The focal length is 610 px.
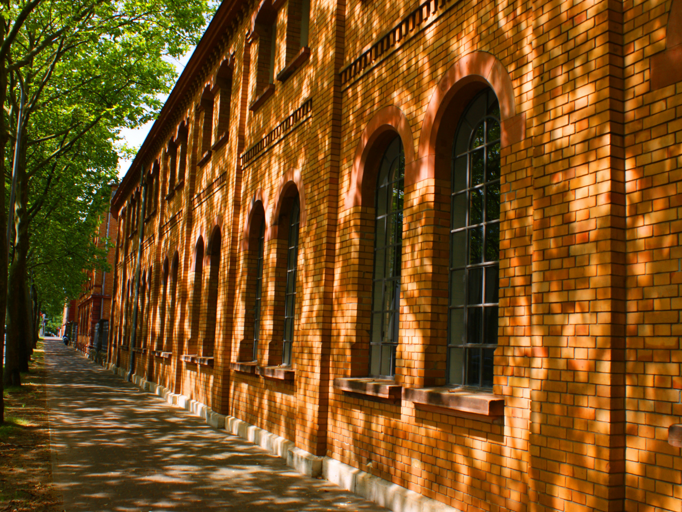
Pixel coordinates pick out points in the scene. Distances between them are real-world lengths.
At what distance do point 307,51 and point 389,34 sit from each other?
2.54 metres

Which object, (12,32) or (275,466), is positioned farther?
(12,32)

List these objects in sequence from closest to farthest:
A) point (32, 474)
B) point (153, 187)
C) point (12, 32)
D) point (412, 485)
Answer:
point (412, 485), point (32, 474), point (12, 32), point (153, 187)

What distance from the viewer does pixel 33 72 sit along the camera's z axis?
50.0 feet

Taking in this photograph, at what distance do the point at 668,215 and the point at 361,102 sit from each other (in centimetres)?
470

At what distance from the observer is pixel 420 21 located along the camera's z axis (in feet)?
20.7

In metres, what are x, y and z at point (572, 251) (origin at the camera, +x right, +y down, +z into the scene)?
(1.54, -0.03, 4.02)

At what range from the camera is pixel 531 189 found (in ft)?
15.0

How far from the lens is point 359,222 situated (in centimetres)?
738

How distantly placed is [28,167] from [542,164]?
20.4 meters

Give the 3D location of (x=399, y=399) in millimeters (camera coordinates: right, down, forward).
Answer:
(579, 1432, 6092)

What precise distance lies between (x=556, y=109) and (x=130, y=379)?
70.7 feet

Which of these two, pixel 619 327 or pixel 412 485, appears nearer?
pixel 619 327

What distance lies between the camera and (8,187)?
22.7m

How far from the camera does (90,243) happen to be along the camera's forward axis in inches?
1126

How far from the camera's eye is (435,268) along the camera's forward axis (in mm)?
5825

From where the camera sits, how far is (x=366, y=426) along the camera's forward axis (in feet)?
21.9

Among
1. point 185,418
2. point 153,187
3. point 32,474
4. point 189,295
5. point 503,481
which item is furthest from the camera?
point 153,187

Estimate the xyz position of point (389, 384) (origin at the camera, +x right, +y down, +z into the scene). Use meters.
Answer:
(0.50, 1.32, 6.30)

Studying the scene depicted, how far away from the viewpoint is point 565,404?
3.94 meters

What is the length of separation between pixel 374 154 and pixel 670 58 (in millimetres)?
4110

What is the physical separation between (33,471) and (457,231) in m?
5.78
